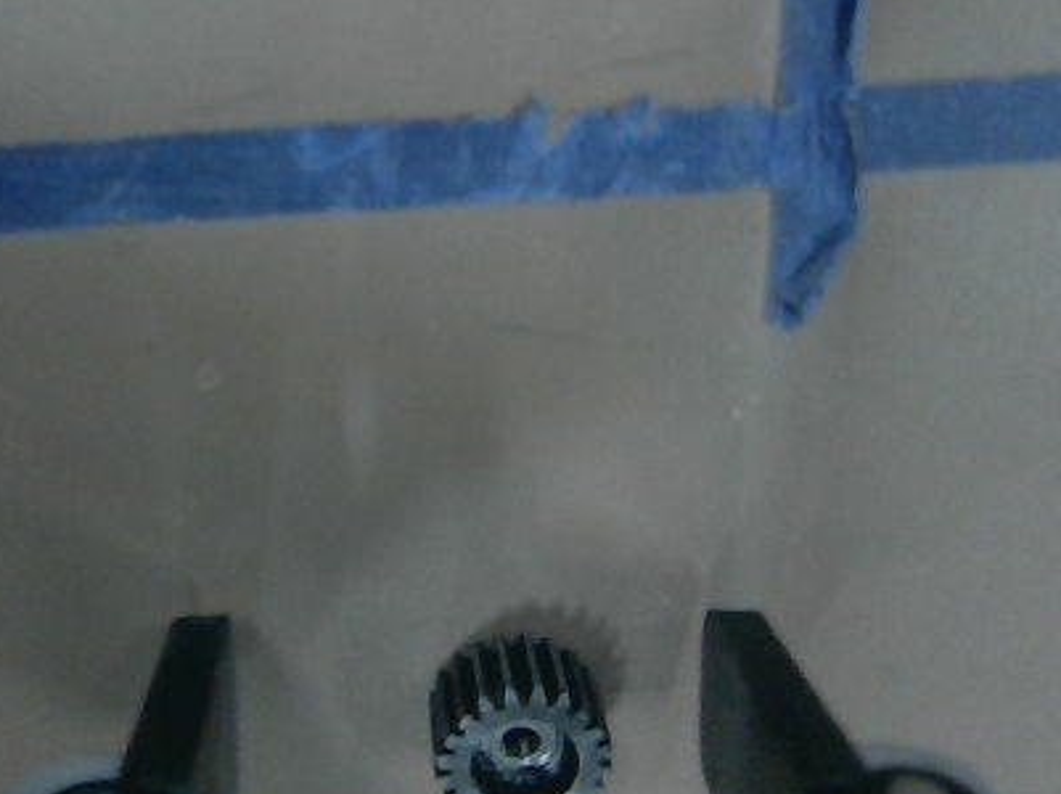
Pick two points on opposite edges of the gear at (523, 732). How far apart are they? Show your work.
Physical size ≈ 2.1 cm
Edges: (434, 742), (605, 723)
Apparent size = sqrt((605 - 434)^2 + (742 - 723)^2) = 172 px
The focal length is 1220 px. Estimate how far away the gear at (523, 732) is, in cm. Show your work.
Distance = focal length * physical size / apparent size = 1220 * 2.1 / 172 = 14.9 cm
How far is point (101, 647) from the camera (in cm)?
15.4
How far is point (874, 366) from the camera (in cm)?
14.5
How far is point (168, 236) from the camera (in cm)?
13.7
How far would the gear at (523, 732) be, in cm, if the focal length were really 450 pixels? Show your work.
Distance = focal length * physical size / apparent size = 450 * 2.1 / 172 = 5.5 cm
